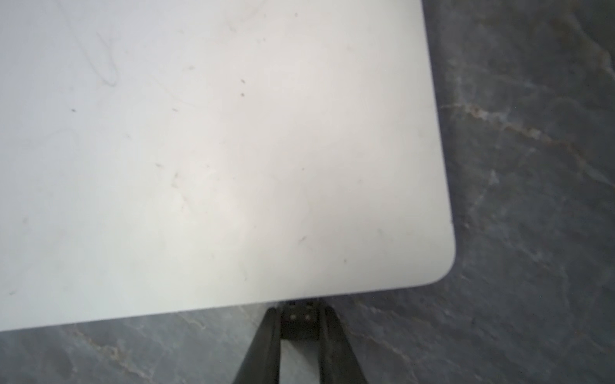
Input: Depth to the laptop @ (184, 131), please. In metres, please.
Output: 0.086 metres
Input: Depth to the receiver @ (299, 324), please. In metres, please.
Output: 0.093 metres
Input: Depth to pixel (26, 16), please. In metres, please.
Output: 0.087 metres
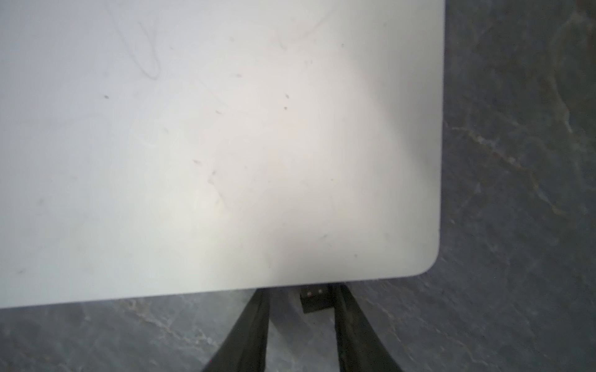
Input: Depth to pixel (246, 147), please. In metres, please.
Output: 0.077 metres
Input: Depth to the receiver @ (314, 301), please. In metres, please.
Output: 0.092 metres
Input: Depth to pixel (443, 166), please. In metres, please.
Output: 0.087 metres
